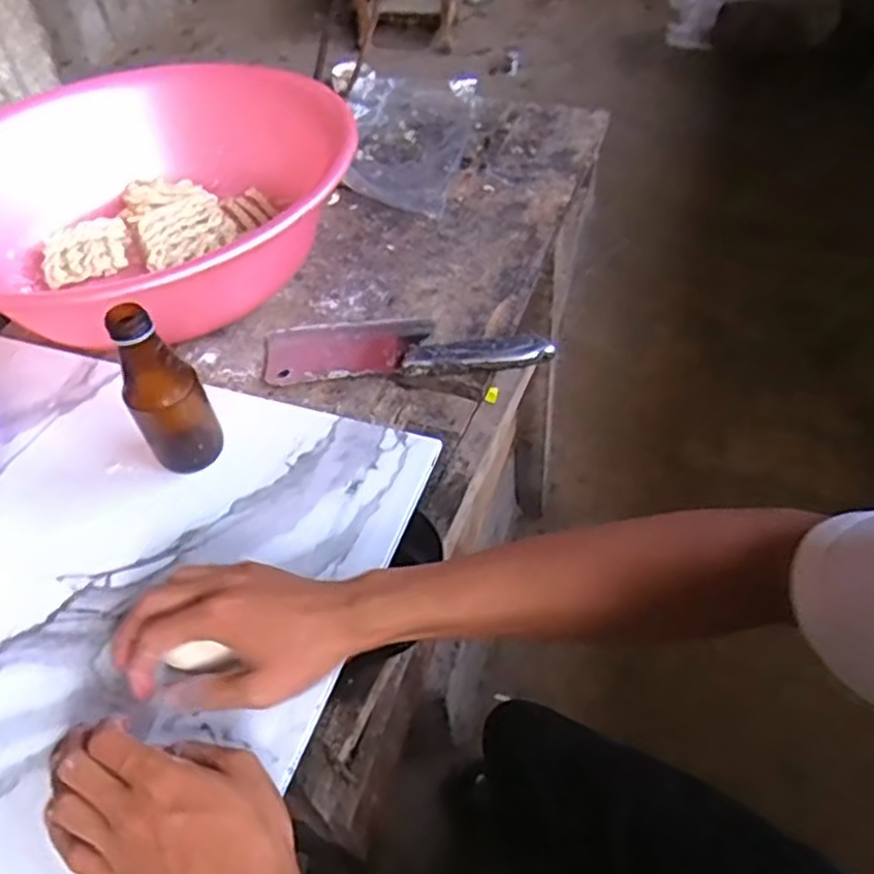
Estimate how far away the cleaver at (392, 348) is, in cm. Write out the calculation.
Endpoints: (263, 364), (556, 346)
Real size ≈ 25.6 cm
Apparent size = √((556 - 263)² + (364 - 346)²) = 294 px
Focal length ≈ 720 px
Distance from the camera = focal length × real size / apparent size = 720 × 25.6 / 294 = 62.7 cm
